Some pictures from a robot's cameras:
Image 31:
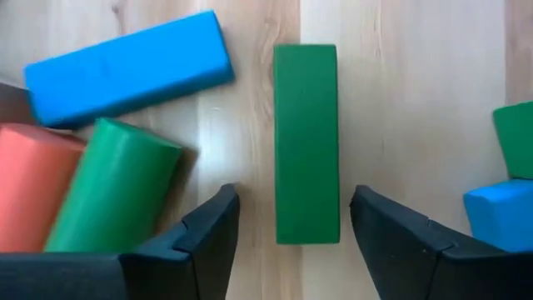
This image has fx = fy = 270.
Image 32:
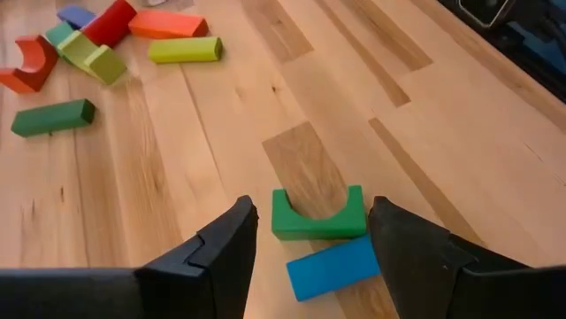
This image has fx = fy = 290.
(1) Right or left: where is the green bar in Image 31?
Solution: left
